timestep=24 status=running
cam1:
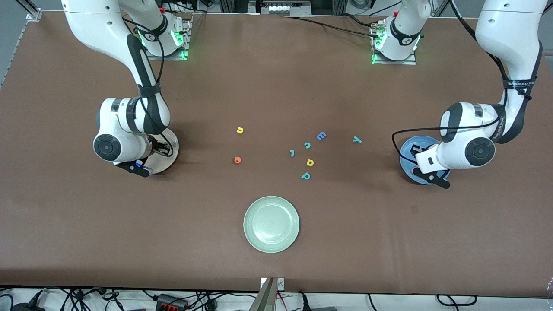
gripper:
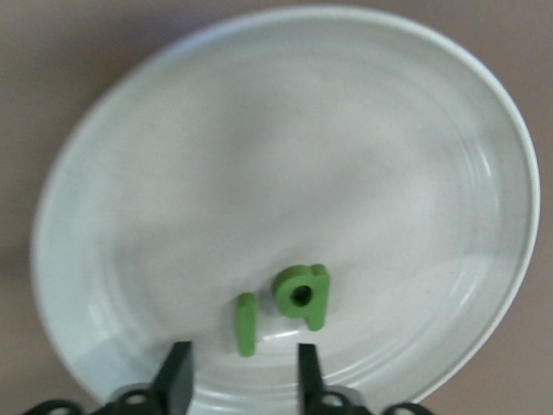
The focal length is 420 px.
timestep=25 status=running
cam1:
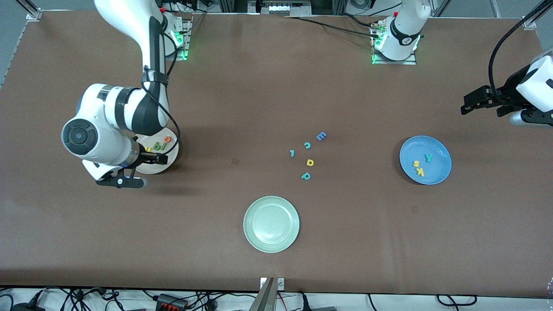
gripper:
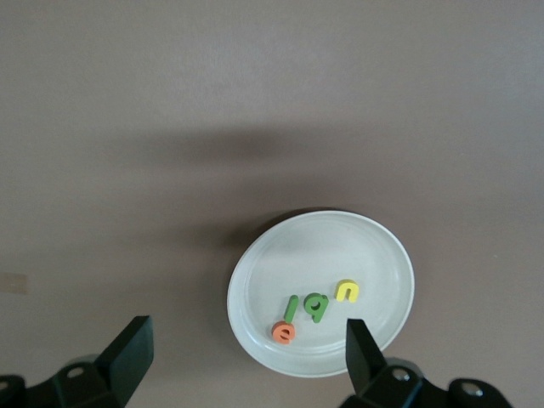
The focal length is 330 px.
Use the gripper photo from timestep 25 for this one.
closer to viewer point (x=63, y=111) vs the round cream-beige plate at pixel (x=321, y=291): Point (x=63, y=111).
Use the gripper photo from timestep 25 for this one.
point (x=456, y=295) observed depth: 38.5 cm.
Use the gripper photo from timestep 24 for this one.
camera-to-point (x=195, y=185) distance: 16.0 cm.
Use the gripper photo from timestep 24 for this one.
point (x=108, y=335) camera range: 17.0 cm.
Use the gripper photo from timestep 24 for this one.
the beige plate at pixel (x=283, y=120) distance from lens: 15.6 cm.
